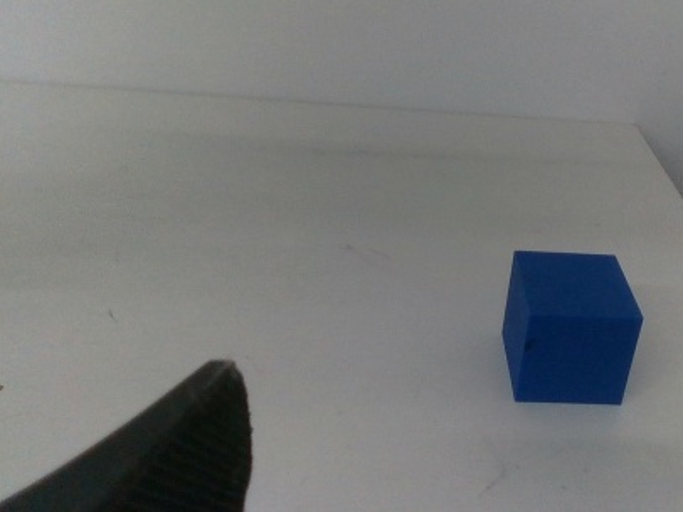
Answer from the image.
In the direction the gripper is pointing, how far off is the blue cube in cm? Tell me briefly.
Something like 18.7 centimetres.

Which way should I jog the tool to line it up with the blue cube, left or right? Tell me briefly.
Right.

